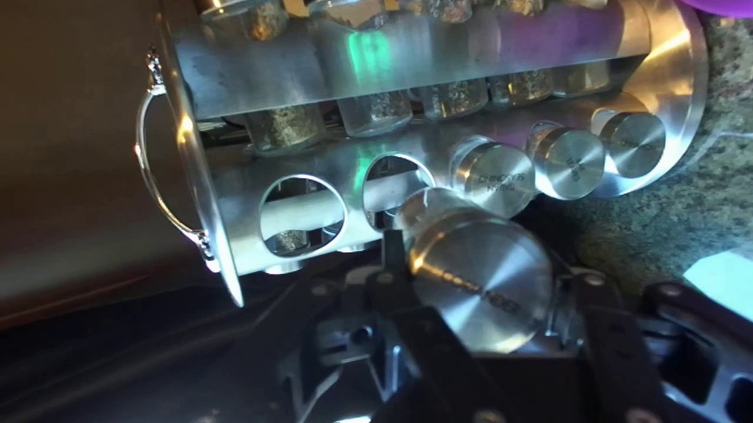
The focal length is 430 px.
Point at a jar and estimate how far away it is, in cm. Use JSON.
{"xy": [453, 98], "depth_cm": 27.1}
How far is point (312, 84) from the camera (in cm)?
22.2
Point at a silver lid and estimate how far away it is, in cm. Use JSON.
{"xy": [568, 150], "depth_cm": 26.2}
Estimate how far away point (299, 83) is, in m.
0.219
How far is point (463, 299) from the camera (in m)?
0.129
